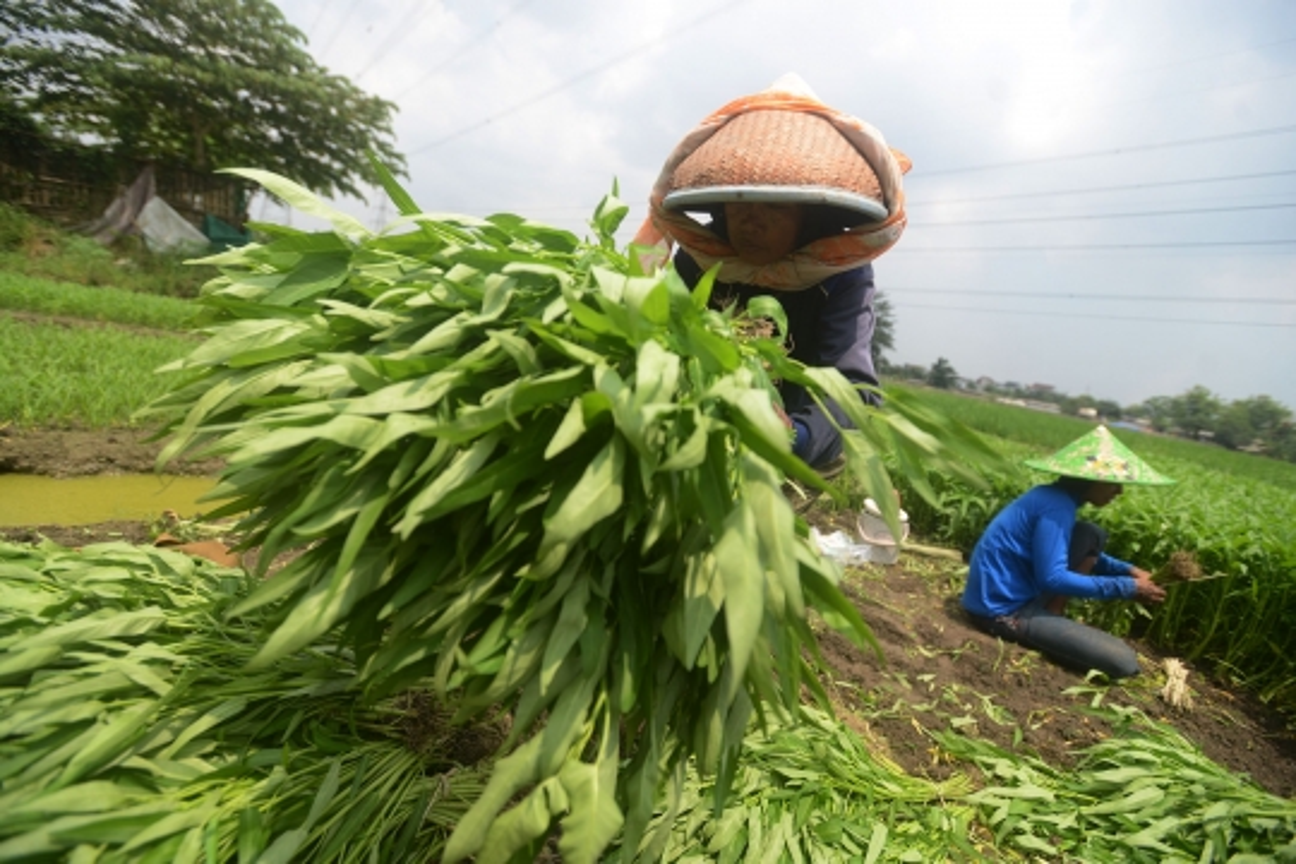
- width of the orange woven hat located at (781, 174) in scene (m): 0.424
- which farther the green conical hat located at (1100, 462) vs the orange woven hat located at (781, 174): green conical hat
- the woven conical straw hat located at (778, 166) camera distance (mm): 1226
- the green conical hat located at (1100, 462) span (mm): 409
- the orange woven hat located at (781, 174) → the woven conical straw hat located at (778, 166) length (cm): 1.2
